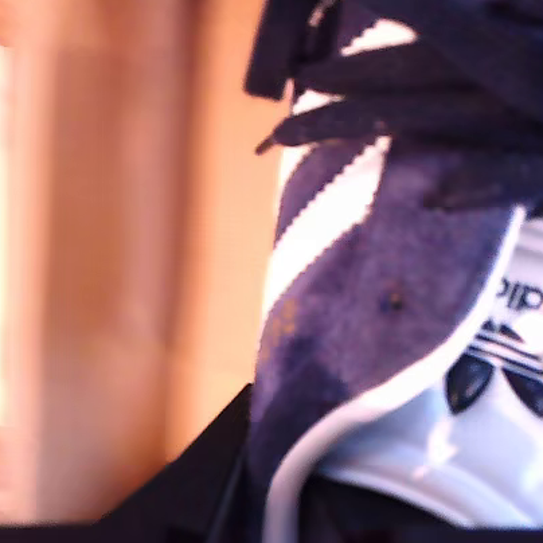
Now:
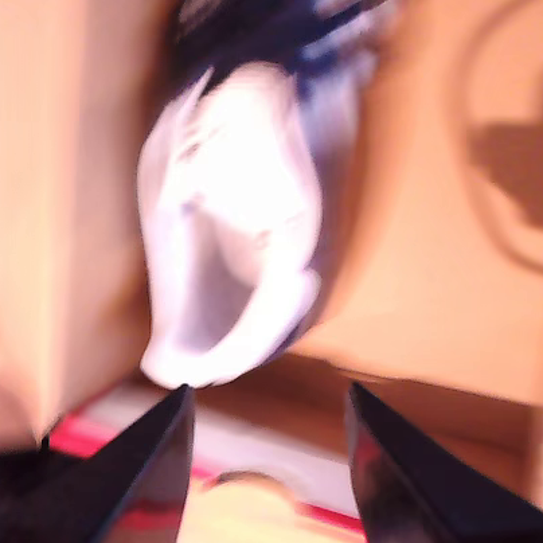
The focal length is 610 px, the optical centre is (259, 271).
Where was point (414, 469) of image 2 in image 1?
on the gripper
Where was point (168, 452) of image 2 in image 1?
on the gripper
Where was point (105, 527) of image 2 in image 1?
on the gripper
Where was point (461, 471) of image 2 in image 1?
on the gripper
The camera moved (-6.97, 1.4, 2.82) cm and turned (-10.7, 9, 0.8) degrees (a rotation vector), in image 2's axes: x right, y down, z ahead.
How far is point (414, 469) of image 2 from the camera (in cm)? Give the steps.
Match in image 1: it moves with the camera, so can't triangulate
Depth by eye ≈ 9.3 cm
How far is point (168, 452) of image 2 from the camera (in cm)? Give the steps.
Match in image 1: it moves with the camera, so can't triangulate
Depth by eye ≈ 10.5 cm
